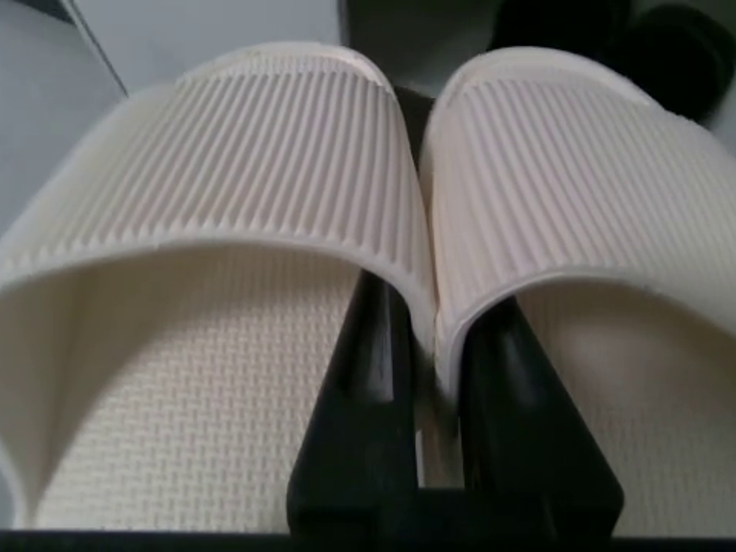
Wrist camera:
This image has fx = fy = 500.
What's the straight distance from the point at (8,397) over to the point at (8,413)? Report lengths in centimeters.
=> 0.9 cm
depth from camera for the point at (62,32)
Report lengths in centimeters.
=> 78.8 cm
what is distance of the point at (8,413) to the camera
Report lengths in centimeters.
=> 16.3 cm
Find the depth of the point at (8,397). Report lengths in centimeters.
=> 17.0 cm
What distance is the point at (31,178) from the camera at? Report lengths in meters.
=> 0.864 m
